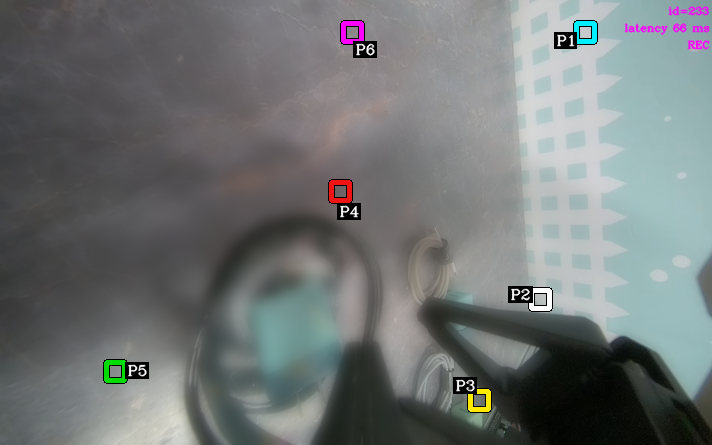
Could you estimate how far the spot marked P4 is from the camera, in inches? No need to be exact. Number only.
8

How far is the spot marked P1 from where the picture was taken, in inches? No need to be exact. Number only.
19

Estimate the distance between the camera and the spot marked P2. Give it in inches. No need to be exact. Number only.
24

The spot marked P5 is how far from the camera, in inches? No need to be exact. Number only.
4

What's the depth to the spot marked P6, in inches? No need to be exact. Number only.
8

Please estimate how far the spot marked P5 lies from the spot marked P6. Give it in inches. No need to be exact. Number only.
10

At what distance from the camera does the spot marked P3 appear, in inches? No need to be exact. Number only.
15

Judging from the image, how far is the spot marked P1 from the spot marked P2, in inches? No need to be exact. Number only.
21

